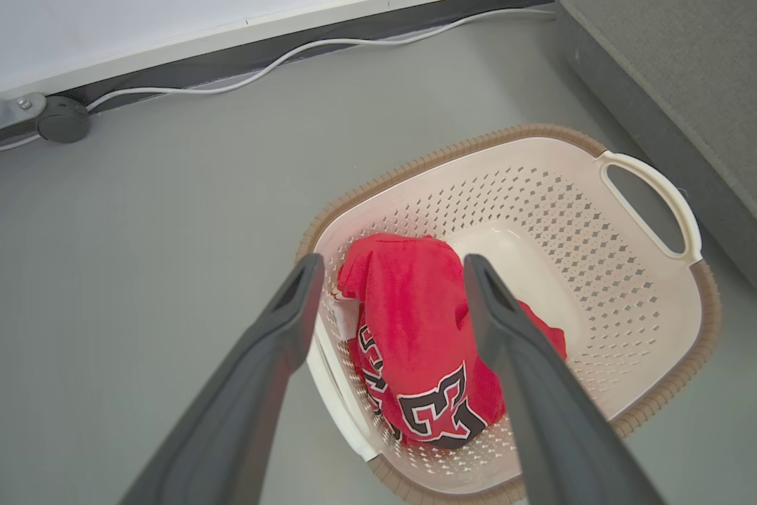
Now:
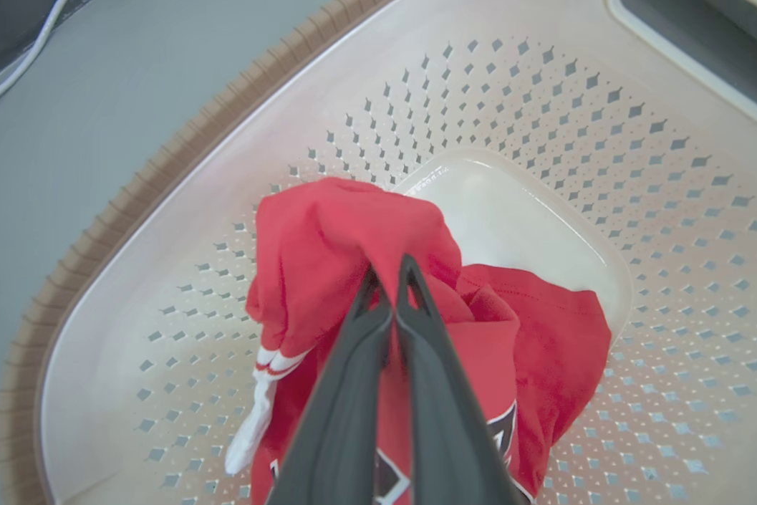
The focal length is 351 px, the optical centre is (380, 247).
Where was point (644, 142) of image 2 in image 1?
[607, 244]
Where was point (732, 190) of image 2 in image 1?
[644, 278]
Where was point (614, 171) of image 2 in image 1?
[590, 258]
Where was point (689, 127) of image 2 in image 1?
[628, 240]
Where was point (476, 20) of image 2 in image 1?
[537, 158]
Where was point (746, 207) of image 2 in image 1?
[649, 288]
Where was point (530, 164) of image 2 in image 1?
[544, 244]
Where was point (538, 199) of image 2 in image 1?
[544, 267]
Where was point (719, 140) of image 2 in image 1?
[641, 251]
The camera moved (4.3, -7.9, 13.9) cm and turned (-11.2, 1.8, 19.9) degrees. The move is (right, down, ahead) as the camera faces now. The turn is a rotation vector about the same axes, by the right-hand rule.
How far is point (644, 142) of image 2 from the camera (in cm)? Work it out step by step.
Same point in image 1: (607, 244)
Lens distortion: too large to triangulate
Depth ≈ 16.9 cm
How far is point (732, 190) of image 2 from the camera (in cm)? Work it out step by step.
Same point in image 1: (644, 278)
Lens distortion: too large to triangulate
Depth ≈ 14.6 cm
